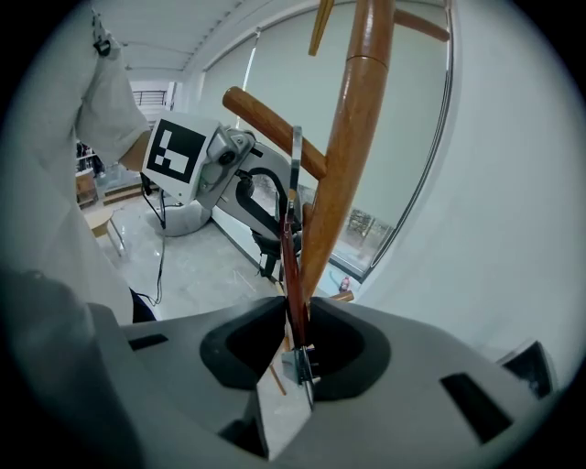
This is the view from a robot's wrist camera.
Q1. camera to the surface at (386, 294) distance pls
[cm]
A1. 62.3 cm

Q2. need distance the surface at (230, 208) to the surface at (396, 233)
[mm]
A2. 866 mm

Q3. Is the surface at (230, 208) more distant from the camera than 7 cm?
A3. Yes

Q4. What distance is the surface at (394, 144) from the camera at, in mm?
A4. 572 mm

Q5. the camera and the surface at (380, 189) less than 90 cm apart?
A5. Yes

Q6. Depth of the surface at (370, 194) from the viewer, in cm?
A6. 74.5 cm

